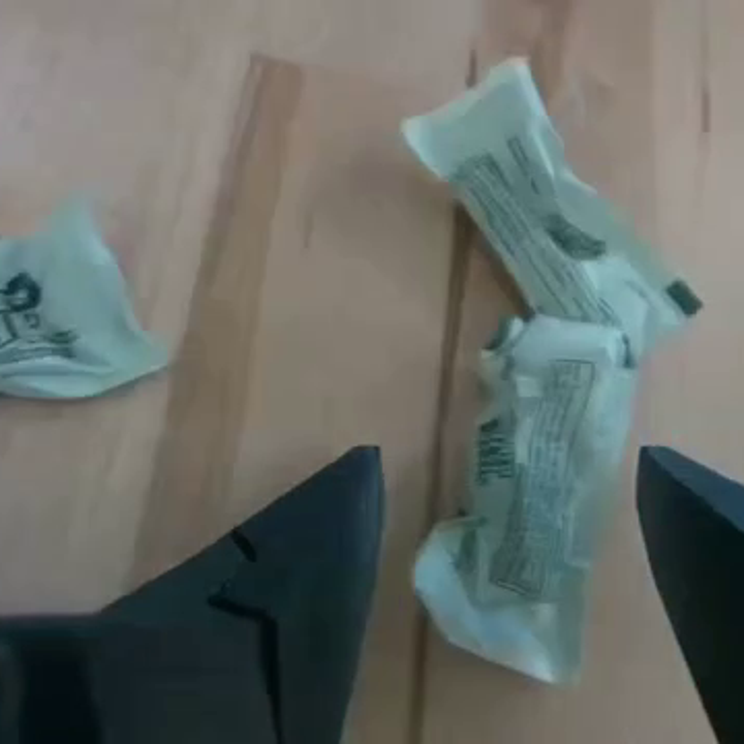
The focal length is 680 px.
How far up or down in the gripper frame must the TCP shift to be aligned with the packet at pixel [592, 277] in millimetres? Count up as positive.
+29
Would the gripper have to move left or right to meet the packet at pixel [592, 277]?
right
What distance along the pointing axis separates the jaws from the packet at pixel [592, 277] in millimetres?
18
